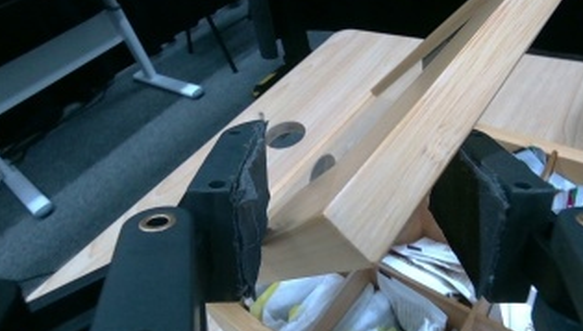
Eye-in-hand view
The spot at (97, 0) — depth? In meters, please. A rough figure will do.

Roughly 1.93m.

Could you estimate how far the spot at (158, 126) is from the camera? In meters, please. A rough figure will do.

Roughly 1.80m.

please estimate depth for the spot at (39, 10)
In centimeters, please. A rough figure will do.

Roughly 177cm.

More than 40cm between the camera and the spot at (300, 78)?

Yes.

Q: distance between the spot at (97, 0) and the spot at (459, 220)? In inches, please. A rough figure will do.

Roughly 87in.

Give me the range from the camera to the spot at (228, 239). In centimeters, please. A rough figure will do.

Roughly 8cm.

